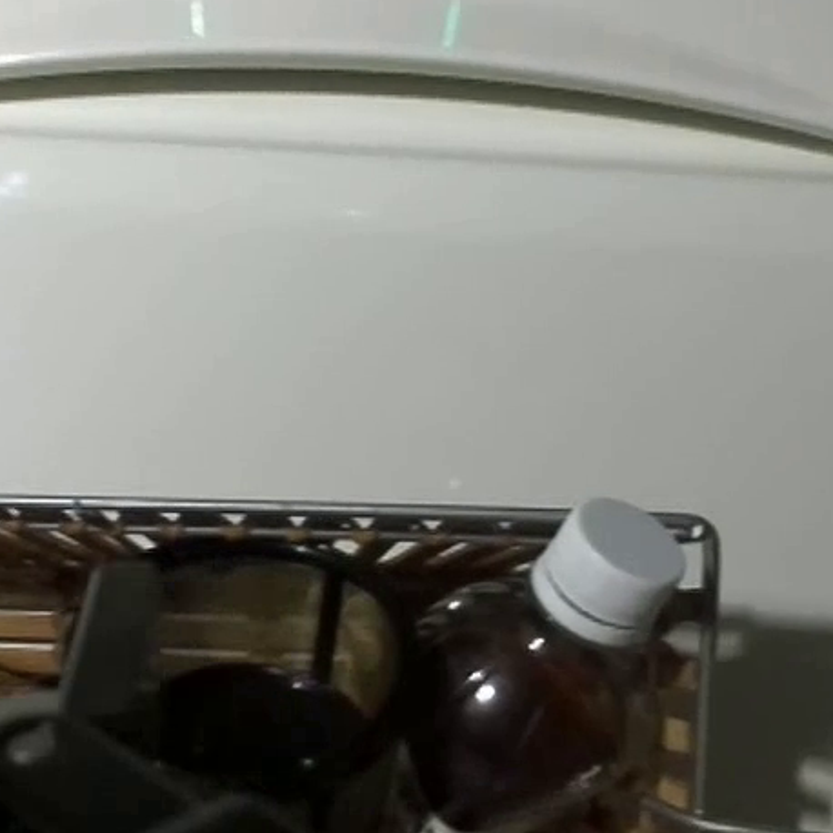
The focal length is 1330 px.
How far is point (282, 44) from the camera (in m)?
0.448
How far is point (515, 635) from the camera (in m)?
0.334
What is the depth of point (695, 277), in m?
0.422
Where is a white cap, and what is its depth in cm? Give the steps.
Location: (604, 575)
Edge pixels: (572, 631), (644, 511)
Size in pixels = sqrt((644 - 572)^2 + (631 - 511)^2) = 140 px
True size: about 3.5 cm
Distance from the camera = focal length * true size / size in pixels = 1330 * 3.5 / 140 = 33.2 cm
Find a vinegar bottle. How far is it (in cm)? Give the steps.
Location: (541, 635)
Edge pixels: (433, 680), (626, 740)
Size in pixels = sqrt((626 - 433)^2 + (740 - 680)^2) = 202 px
True size: about 5.1 cm
Distance from the camera = focal length * true size / size in pixels = 1330 * 5.1 / 202 = 33.6 cm
